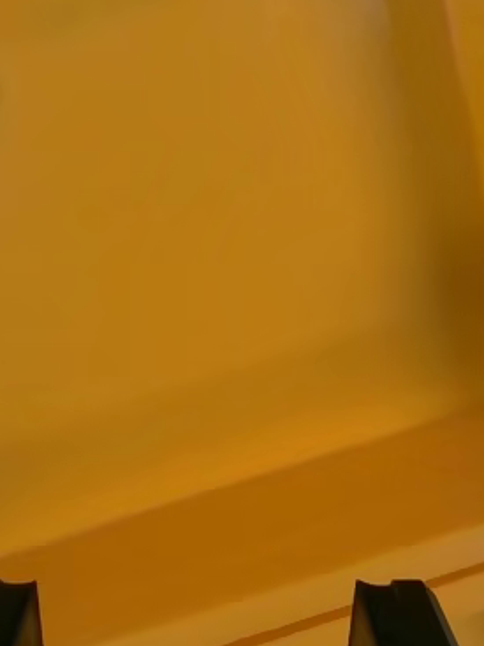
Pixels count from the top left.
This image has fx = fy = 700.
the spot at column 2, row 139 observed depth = 25 centimetres
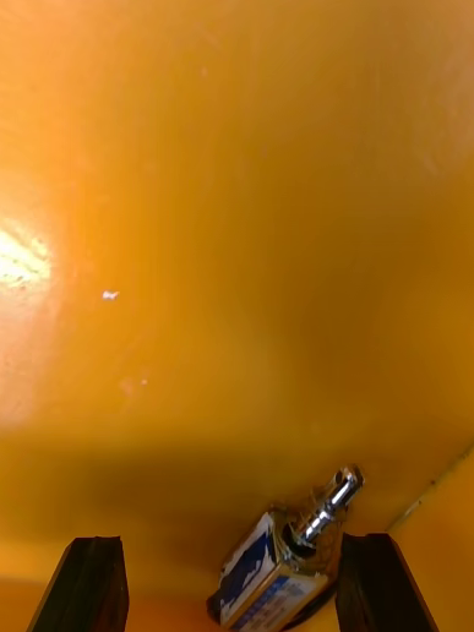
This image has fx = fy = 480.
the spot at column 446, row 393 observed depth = 10 centimetres
